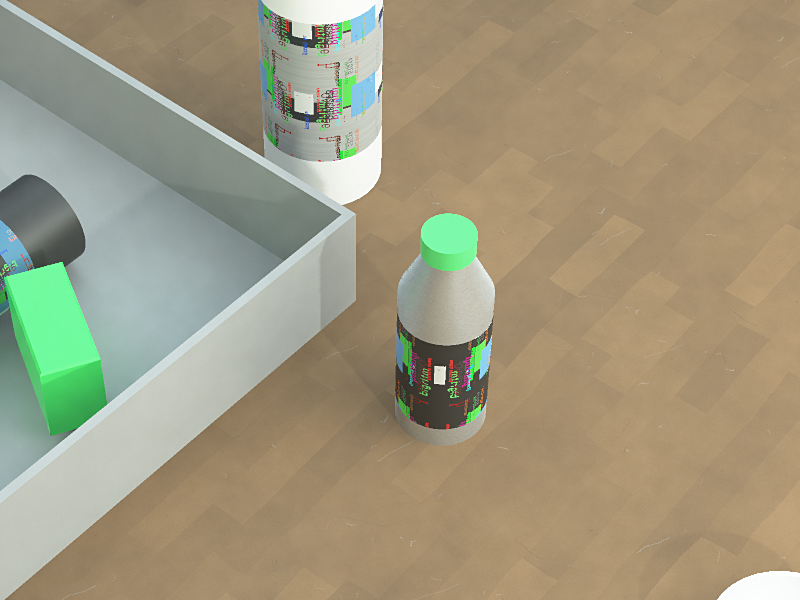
Need depth of the block @ (x=56, y=347) from the camera.
Answer: About 42.4 inches.
What margin of depth does pixel (x=210, y=47) have over pixel (x=338, y=226)?
Answer: About 8.8 inches.
Q: distance between the bottle @ (x=444, y=335) and the block @ (x=56, y=347)?
Answer: About 8.6 inches.
How far away from the viewer does the bottle @ (x=444, y=335) sit?
Answer: About 40.8 inches.
Say the depth of pixel (x=462, y=42).
Answer: About 53.2 inches.
Give the range difference of pixel (x=504, y=38) relative to pixel (x=105, y=357).
Answer: About 8.3 inches.
Distance of pixel (x=105, y=357) relative to pixel (x=210, y=47)?
Answer: About 11.5 inches.
Please report the distance between the lens and pixel (x=265, y=119).
Answer: About 47.8 inches.
